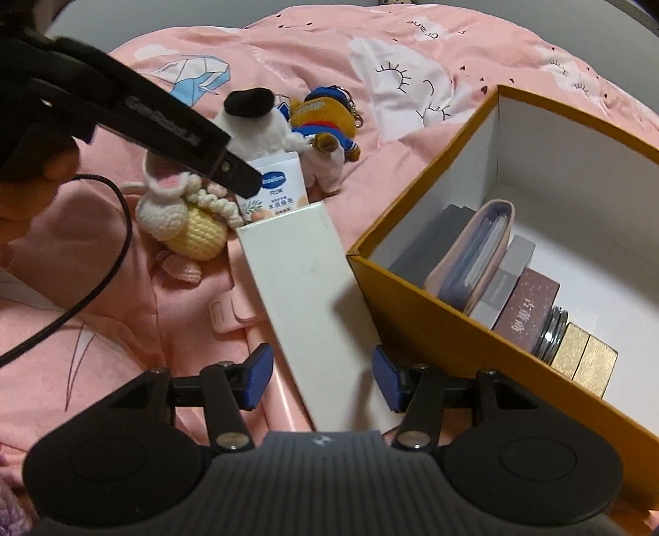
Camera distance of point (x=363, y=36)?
36.0 cm.
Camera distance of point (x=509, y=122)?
22.5 cm.
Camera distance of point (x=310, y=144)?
25.6 cm.
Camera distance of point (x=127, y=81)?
7.1 cm.
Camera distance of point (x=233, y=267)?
22.9 cm.
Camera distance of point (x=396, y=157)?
30.0 cm.
